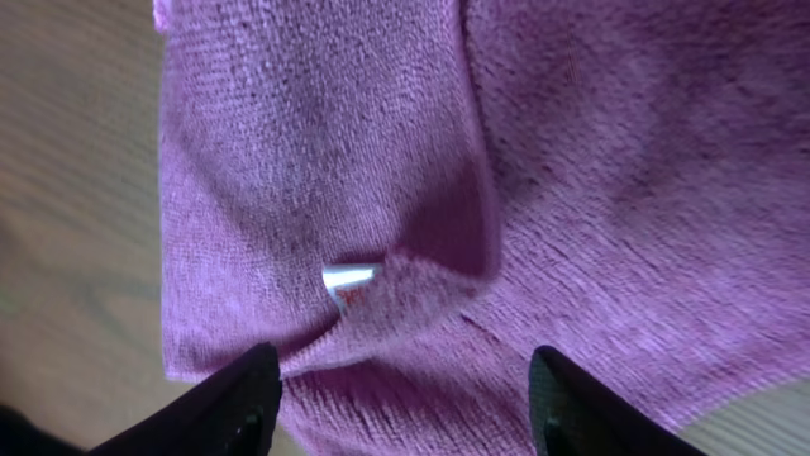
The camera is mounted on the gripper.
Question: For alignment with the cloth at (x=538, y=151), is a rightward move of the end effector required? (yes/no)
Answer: Yes

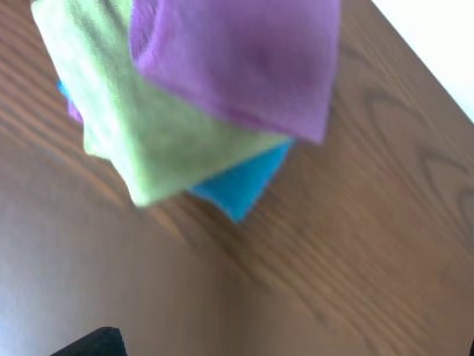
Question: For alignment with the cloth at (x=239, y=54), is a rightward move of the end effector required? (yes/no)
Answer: No

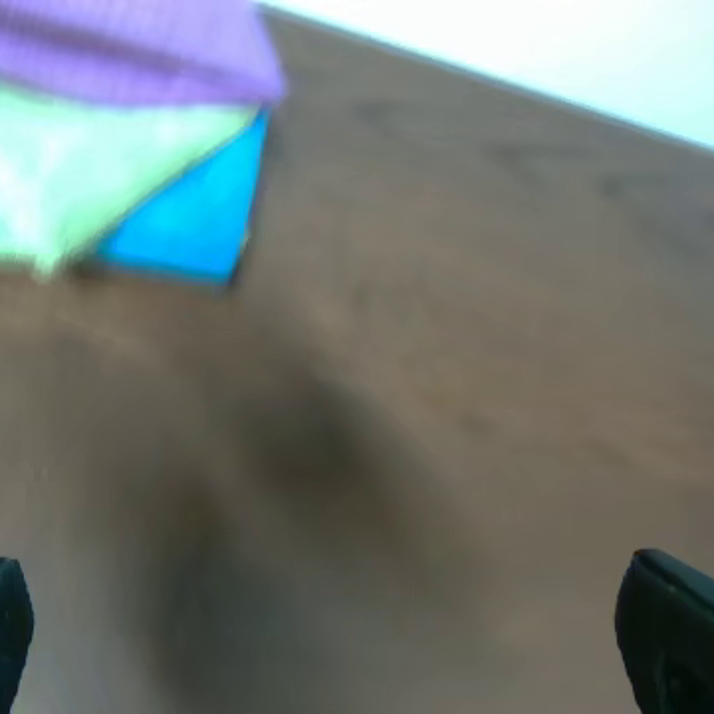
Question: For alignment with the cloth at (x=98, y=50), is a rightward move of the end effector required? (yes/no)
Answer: No

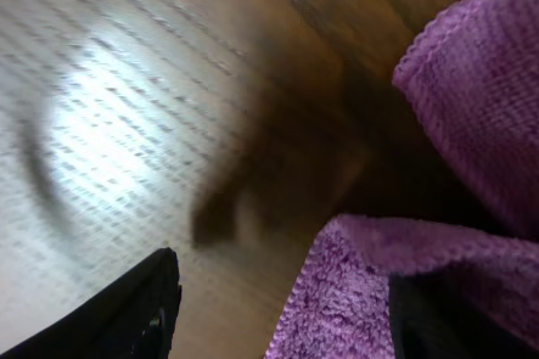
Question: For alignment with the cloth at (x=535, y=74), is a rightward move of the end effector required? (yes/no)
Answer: Yes

